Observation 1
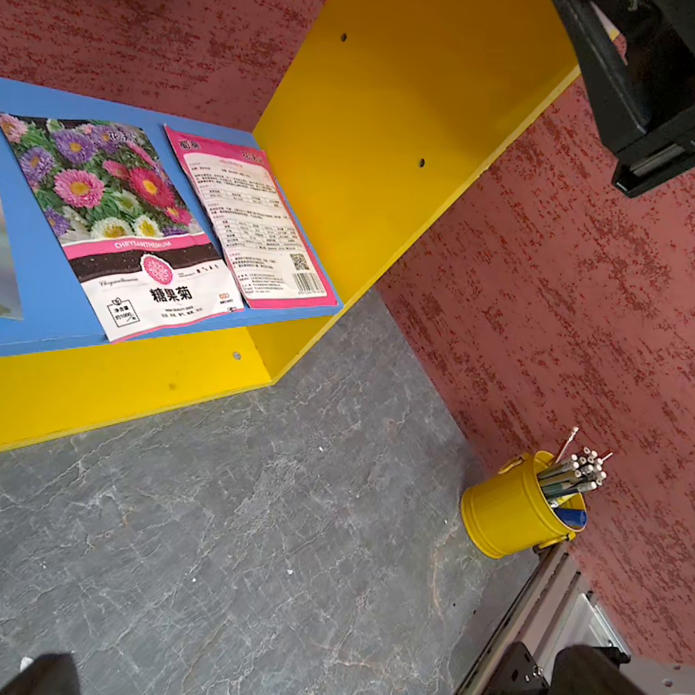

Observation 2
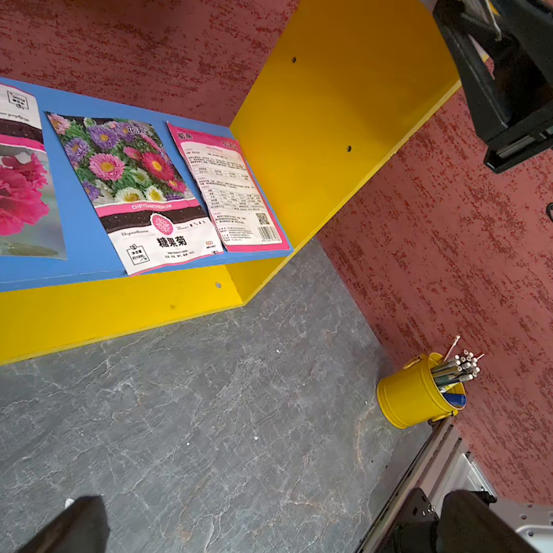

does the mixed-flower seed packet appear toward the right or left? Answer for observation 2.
left
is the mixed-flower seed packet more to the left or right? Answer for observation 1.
left
